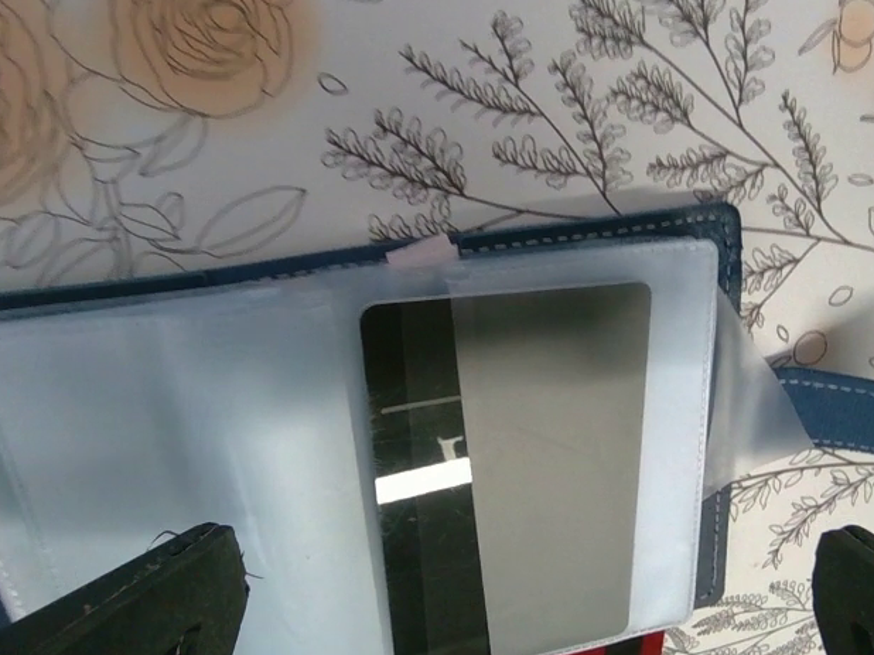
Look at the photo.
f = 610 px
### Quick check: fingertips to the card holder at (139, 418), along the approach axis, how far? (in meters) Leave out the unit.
0.017

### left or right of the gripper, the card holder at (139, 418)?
left

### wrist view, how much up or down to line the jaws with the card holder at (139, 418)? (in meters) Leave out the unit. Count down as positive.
-0.014

